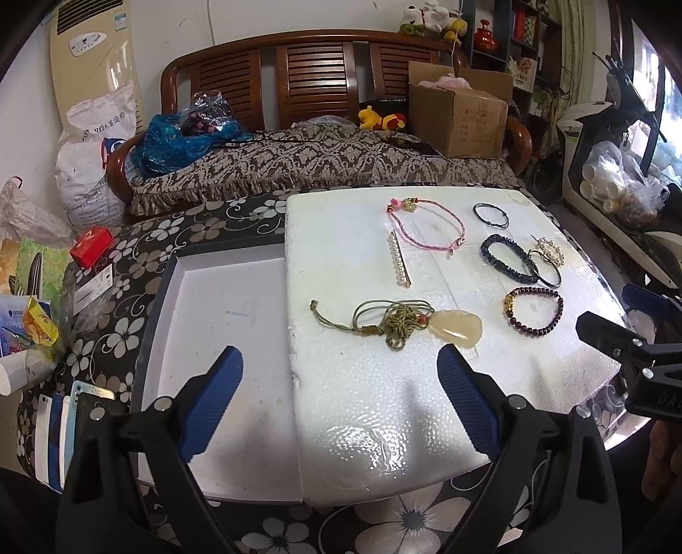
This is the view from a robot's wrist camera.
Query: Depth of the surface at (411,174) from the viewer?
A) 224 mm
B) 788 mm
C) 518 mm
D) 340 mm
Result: B
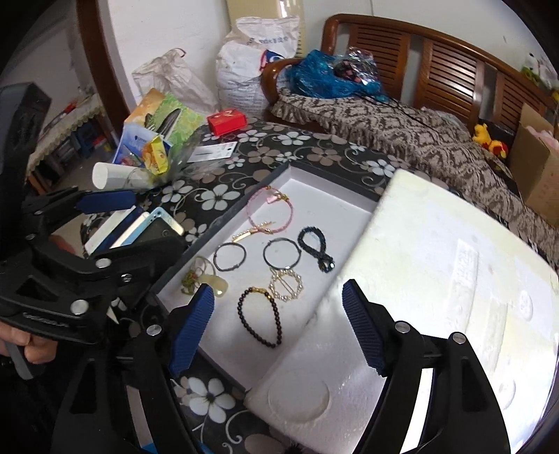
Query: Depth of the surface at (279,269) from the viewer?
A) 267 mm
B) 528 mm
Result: A
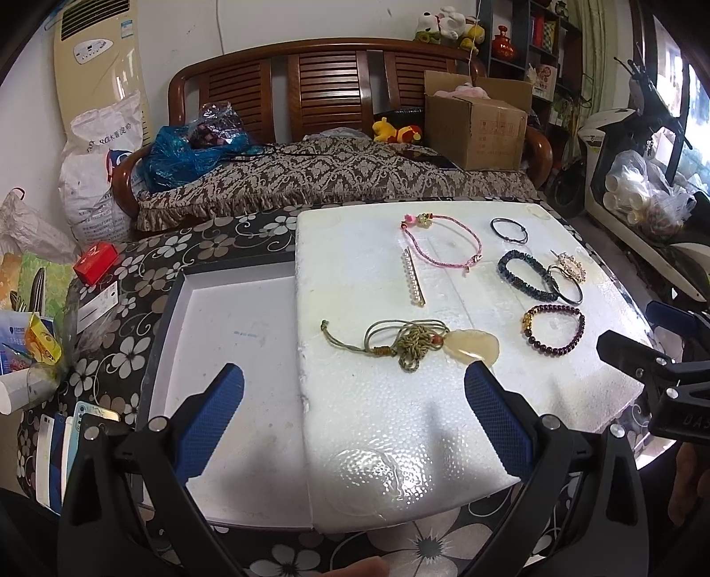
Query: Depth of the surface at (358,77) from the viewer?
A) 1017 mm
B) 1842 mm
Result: A
